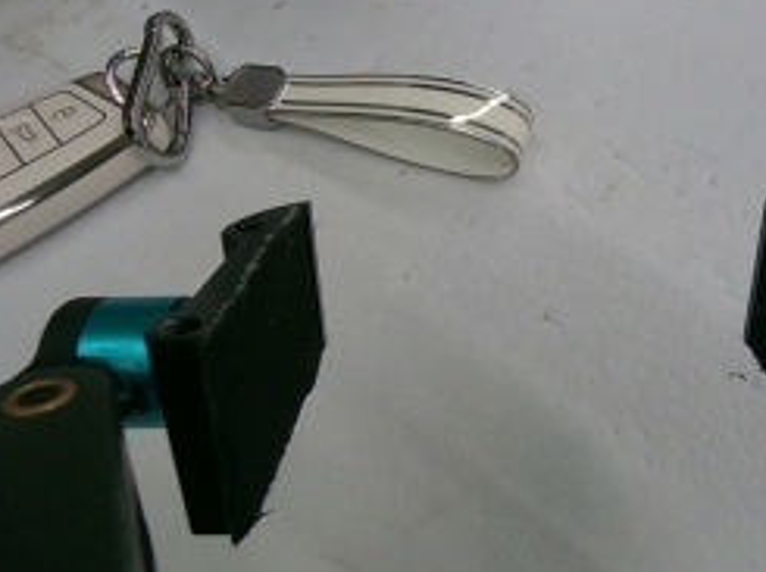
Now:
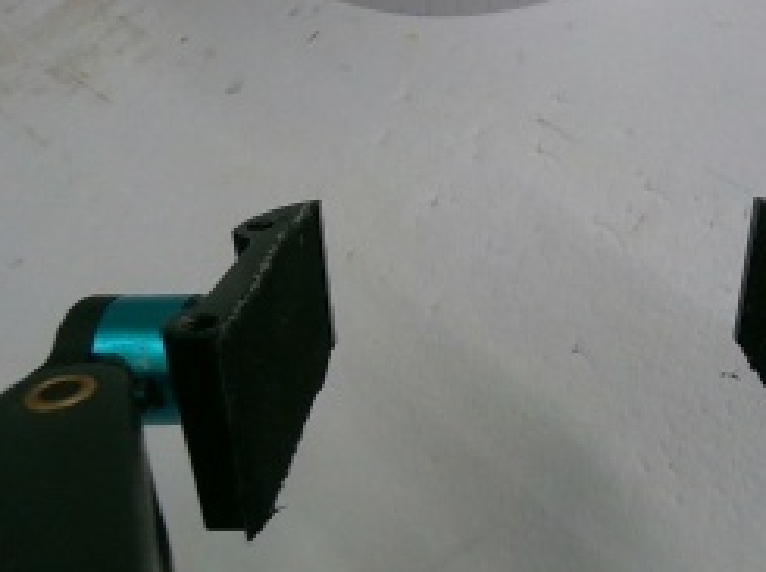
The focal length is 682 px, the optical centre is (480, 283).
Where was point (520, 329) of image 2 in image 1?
[490, 297]
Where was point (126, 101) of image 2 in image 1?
[85, 70]
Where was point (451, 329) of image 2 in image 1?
[421, 298]
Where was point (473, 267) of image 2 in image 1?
[443, 236]
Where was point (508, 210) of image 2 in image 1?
[477, 180]
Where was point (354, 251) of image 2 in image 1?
[322, 221]
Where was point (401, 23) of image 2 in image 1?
out of view
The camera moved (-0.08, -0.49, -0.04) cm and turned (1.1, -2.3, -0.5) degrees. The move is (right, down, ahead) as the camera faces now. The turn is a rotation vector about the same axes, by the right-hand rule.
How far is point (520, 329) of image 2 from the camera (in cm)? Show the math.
Same point in image 1: (490, 297)
Lens distortion: small
With the camera's turn undone = (490, 297) rotated by (-1.1, 2.3, 0.5) degrees = (517, 310)
Parallax in y = 310 - 329 = -19 px
Pixels from centre = 310 - 283 = 27 px
Depth = (focal length × move down - pixels from centre × move ahead) / parallax = (682 × (-0.49) - 27 × (-0.04)) / (-19) = (-334.18 - (-1.08)) / (-19) = -333.1 / (-19) = 17.5 cm
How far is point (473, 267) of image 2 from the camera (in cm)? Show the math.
Same point in image 1: (443, 236)
Lens distortion: small
With the camera's turn undone = (443, 236) rotated by (-1.1, 2.3, 0.5) degrees = (471, 249)
Parallax in y = 249 - 267 = -18 px
Pixels from centre = 249 - 283 = -34 px
Depth = (focal length × move down - pixels from centre × move ahead) / parallax = (682 × (-0.49) - (-34) × (-0.04)) / (-18) = (-334.18 - 1.36) / (-18) = -335.54 / (-18) = 18.6 cm
